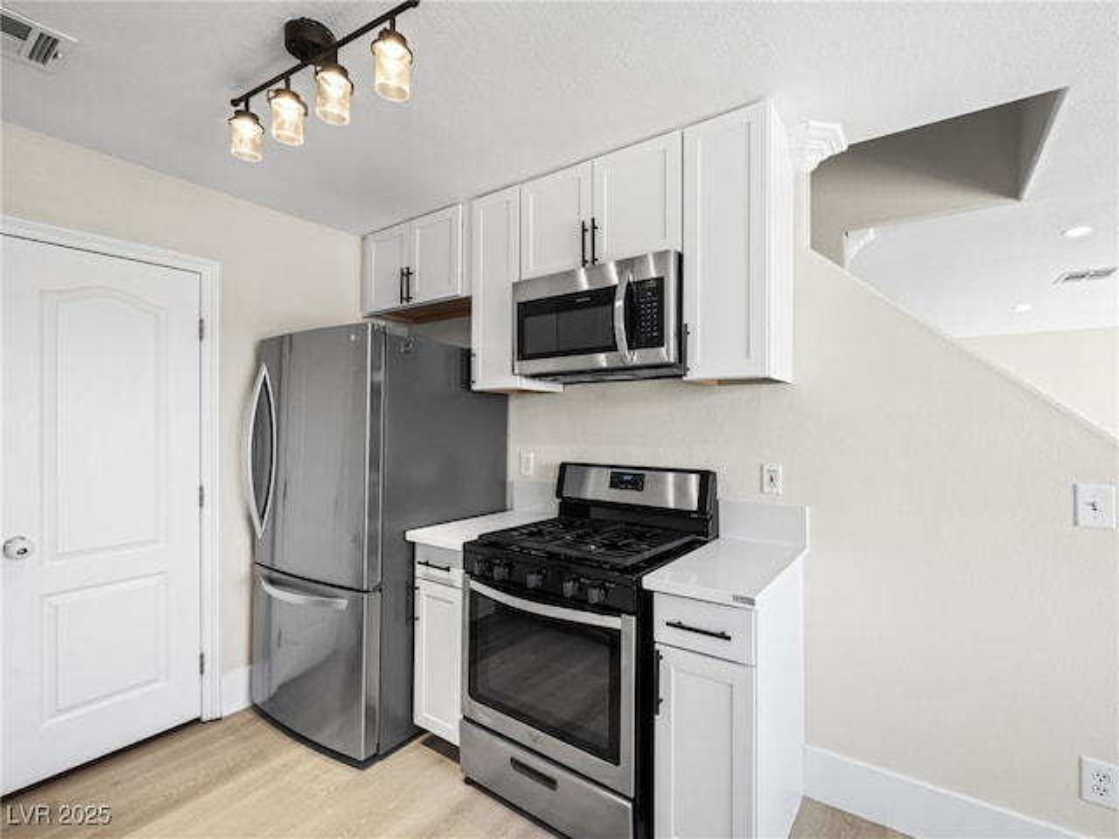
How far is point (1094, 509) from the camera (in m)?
1.679
